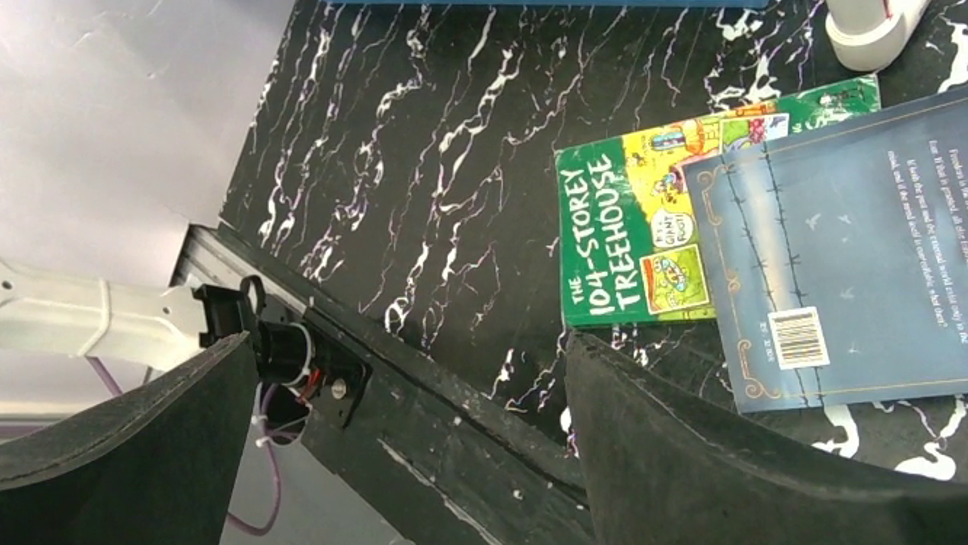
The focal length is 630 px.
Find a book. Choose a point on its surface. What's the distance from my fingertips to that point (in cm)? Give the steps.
Where the fingertips would meet: at (383, 341), depth ≈ 14.9 cm
Book: at (862, 215), depth ≈ 32.2 cm
Ahead = object depth − fingertip depth = 32.2 − 14.9 = 17.3 cm
Right of the fingertips ≈ 23.8 cm
Down from the fingertips ≈ -4.4 cm
Straight-line distance = √(ahead² + right² + down²) = √(17.3² + 23.8² + (-4.4)²) = 29.8 cm
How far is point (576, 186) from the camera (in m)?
0.459
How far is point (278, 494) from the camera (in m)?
0.661
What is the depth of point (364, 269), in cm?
63.7
